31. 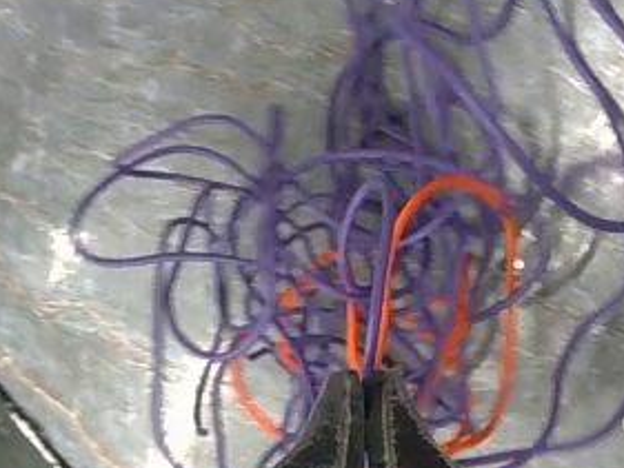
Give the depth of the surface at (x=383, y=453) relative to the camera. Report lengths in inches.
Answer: 4.3 in
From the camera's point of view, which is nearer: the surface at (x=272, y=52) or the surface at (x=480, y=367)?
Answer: the surface at (x=480, y=367)
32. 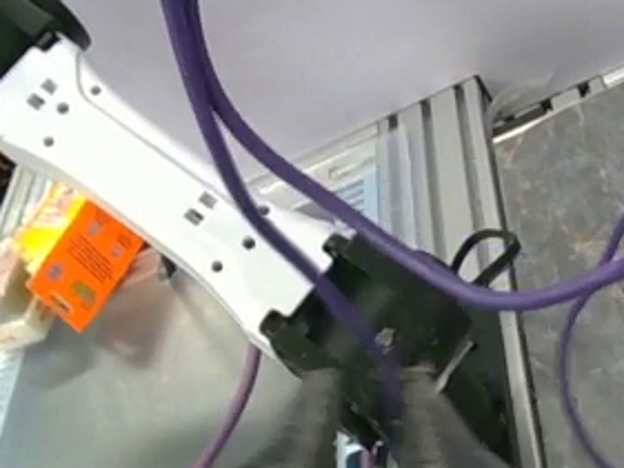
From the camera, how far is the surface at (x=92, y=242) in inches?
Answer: 30.3 in
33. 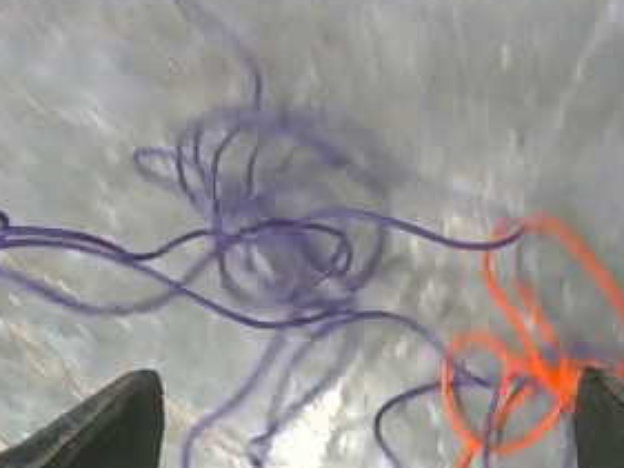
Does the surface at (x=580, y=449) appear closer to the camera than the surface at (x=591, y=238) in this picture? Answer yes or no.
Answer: yes
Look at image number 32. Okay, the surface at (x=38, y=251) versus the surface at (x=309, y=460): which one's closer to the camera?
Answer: the surface at (x=309, y=460)
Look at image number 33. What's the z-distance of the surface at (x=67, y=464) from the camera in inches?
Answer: 4.2 in
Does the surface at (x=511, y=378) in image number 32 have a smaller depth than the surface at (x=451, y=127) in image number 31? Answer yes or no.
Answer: no
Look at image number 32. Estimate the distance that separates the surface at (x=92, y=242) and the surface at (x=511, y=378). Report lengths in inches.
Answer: 16.6 in
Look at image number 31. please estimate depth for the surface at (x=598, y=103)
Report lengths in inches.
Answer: 7.0 in
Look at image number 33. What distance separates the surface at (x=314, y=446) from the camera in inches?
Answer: 10.9 in
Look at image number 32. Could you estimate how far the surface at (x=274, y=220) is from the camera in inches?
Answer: 16.1 in
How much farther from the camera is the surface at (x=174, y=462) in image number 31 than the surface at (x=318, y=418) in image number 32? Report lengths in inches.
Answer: 6.1 in
